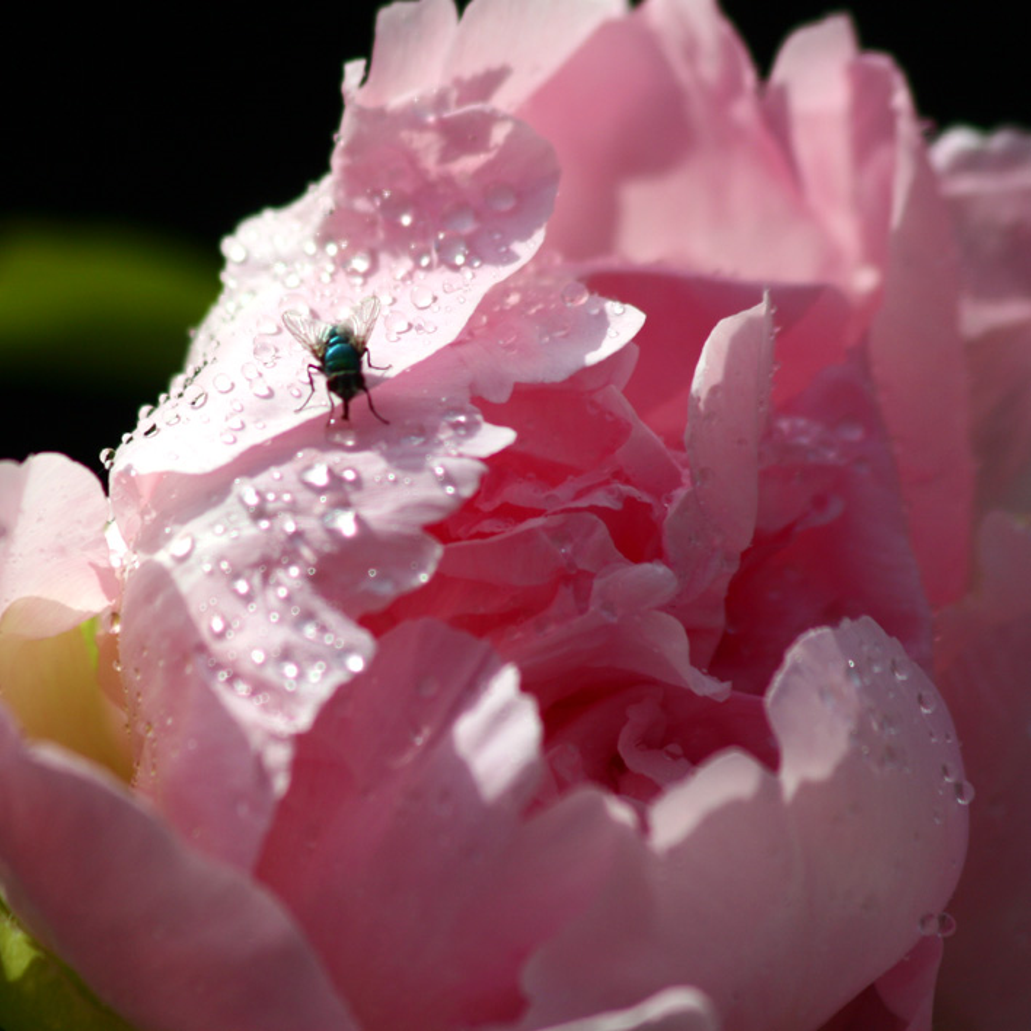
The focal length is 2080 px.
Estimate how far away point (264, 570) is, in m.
0.161
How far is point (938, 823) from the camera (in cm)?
16.4
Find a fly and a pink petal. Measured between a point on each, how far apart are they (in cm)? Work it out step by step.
Fly: pixel (338, 353), depth ≈ 16.9 cm
Pink petal: pixel (332, 485), depth ≈ 16.4 cm
Gap across the image ≈ 1.1 cm
Depth gap = 16.9 − 16.4 = 0.5 cm
Total distance = √(gap across the image² + depth gap²) = √(1.1² + 0.5²) = 1.2 cm
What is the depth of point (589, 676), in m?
0.179
